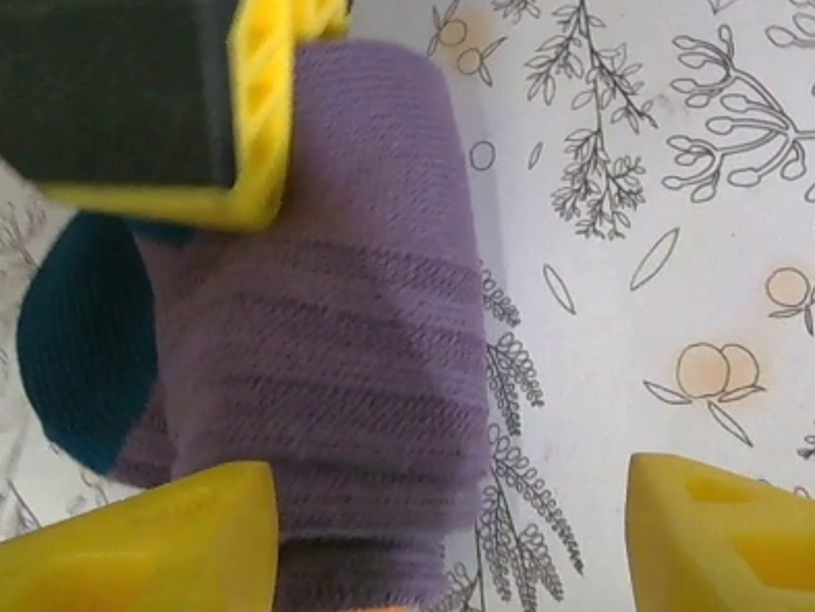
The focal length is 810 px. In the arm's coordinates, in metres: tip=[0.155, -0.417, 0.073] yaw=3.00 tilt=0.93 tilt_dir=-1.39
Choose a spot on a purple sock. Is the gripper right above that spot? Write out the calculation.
Purple sock: pixel (363, 328)
Where the gripper would land: (568, 514)
Offset right in the image ≈ -0.020 m
Offset up in the image ≈ 0.025 m
Image right, in the arm's axes = (cos(yaw), sin(yaw)) = (cos(3.00), sin(3.00)) = (-0.990, 0.141)
Image up, in the arm's axes = (-sin(yaw), cos(yaw)) = (-0.141, -0.990)
Move = offset right * image right + offset up * image up = -0.020 * (-0.990, 0.141) + 0.025 * (-0.141, -0.990) = (0.016, -0.028) m
Target = tip + move = (0.155, -0.417) + (0.016, -0.028) = (0.171, -0.445) m
Distance to move = sqrt(0.016^2 + (-0.028)^2) = 0.032 m
Lined up (within 0.02 m)? 0.032 >= 0.02, so no
